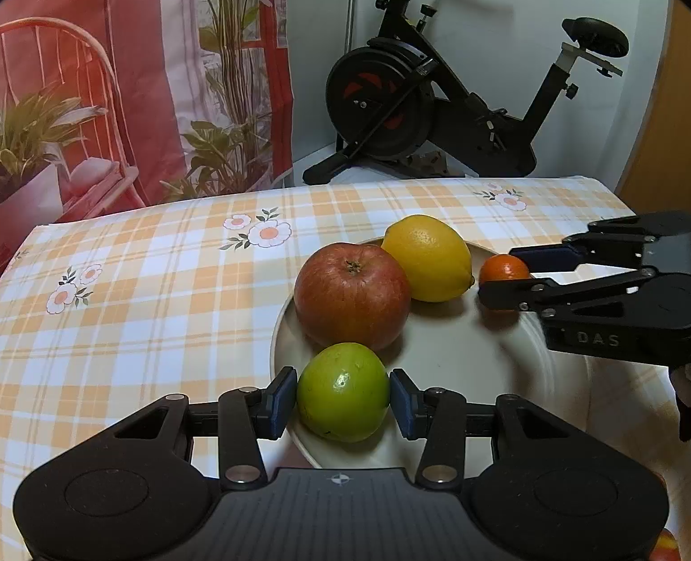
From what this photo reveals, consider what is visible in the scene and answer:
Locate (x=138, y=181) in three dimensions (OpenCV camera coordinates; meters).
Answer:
(-0.378, -0.187, 0.509)

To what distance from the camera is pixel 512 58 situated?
37.19 inches

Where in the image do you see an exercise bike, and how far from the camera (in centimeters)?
(438, 114), 105.7 centimeters

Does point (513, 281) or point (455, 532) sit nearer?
point (455, 532)

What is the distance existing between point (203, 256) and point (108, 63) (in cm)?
41.6

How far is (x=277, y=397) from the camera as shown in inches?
4.36

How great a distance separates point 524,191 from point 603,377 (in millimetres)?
260

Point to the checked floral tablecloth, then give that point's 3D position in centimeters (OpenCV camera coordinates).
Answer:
(147, 280), at (-16.7, -0.2, 24.7)

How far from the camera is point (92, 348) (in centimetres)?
19.6

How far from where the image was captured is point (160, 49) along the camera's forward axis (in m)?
0.42

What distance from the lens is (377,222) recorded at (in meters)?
0.31

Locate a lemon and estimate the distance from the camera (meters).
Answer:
(427, 257), 0.200 meters

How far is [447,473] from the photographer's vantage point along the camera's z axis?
59mm

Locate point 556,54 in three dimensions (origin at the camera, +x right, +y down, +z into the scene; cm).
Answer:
(76.8, -83.5, 82.5)

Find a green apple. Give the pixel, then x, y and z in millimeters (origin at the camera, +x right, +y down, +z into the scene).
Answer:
[344,391], at (0, 45, 131)

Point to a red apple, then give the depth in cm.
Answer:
(353, 300), 16.6 cm

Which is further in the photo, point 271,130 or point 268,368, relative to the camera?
point 271,130

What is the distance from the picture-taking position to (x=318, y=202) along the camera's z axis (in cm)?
32.7

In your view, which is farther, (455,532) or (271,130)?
(271,130)

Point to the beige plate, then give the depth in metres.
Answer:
(456, 365), 0.197 metres

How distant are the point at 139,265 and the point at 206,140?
478mm

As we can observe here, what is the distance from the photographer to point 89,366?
0.606 ft

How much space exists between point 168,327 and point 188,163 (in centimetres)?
52.0
